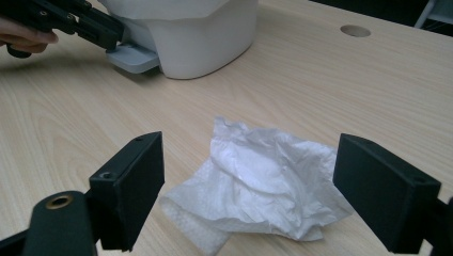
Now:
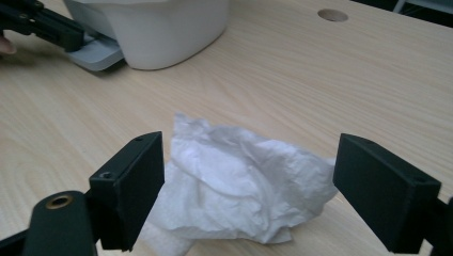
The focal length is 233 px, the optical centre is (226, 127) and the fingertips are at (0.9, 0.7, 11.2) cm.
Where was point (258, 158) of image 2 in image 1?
[294, 158]
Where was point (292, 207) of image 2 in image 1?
[324, 206]
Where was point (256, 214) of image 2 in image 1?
[290, 212]
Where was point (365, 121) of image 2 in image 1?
[392, 131]
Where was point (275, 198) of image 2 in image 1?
[307, 198]
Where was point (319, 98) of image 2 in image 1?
[345, 108]
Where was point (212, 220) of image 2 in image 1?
[247, 216]
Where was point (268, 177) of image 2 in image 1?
[301, 177]
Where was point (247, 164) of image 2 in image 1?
[281, 165]
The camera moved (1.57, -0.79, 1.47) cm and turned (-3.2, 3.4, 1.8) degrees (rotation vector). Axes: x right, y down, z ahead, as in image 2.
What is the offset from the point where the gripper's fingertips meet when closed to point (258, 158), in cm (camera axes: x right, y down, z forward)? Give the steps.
Match in image 1: (294, 158)
Lens distortion: small
Corrected for the turn = (294, 158) rotated by (3.2, -3.4, -1.8) degrees = (280, 143)
Shift in x = 280 - 258 = 22 px
Pixels from centre = 280 - 226 = 54 px
Depth = (focal length * move right - pixels from centre * move ahead) / shift = (233 * 1.57 - 54 * 1.47) / 22 = (365.81 - 79.38) / 22 = 286.43 / 22 = 13.0 cm
Right of the camera = (x - centre x) * depth / focal length = (258 - 226) * 13.0 / 233 = 1.8 cm
Down from the camera = (y - centre y) * depth / focal length = (158 - 127) * 13.0 / 233 = 1.7 cm
Offset = (right, down, depth) - fingertips = (1.8, 1.7, 13.0) - (0.9, 0.7, 11.2) = (0.9, 1.0, 1.8) cm
Between the fingers? maybe
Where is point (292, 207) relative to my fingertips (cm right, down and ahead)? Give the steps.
Match in image 1: (324, 206)
Lens distortion: small
Corrected for the turn = (324, 206) rotated by (3.2, -3.4, -1.8) degrees = (309, 187)
Shift in y = 187 - 207 = -20 px
Pixels from centre = 187 - 127 = 60 px
Depth = (focal length * move down - pixels from centre * move ahead) / shift = (233 * (-0.79) - 60 * 1.47) / (-20) = (-184.07 - 88.2) / (-20) = -272.27 / (-20) = 13.6 cm
Right of the camera = (x - centre x) * depth / focal length = (292 - 226) * 13.6 / 233 = 3.9 cm
Down from the camera = (y - centre y) * depth / focal length = (207 - 127) * 13.6 / 233 = 4.7 cm
Offset = (right, down, depth) - fingertips = (3.9, 4.7, 13.6) - (0.9, 0.7, 11.2) = (3.0, 4.0, 2.4) cm
Between the fingers? no
